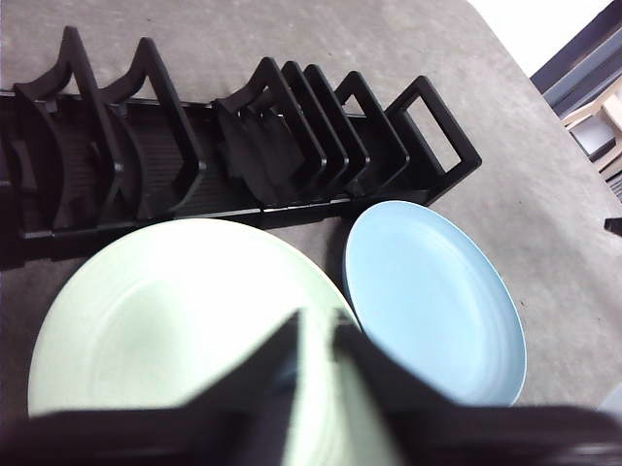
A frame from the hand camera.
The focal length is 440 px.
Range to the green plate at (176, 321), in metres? 0.279m
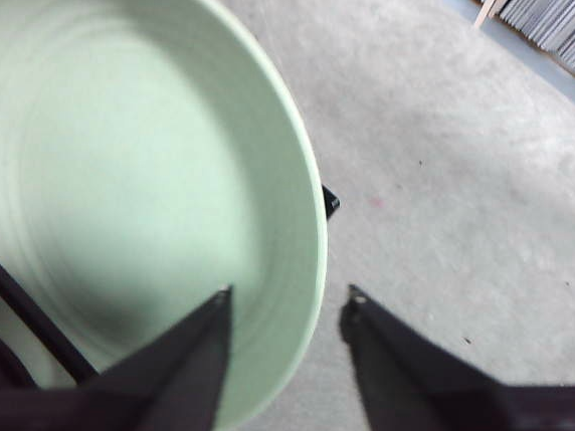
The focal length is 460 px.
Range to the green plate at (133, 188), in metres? 0.210m
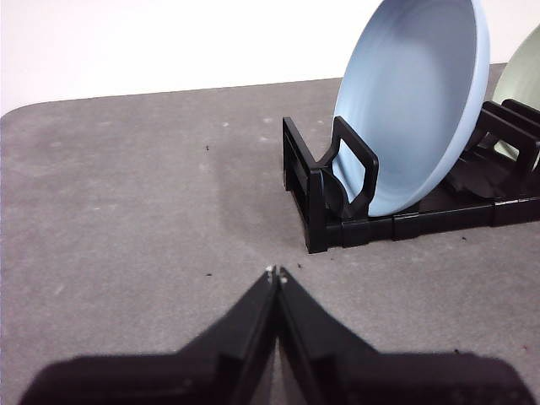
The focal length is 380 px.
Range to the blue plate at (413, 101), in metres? 0.329m
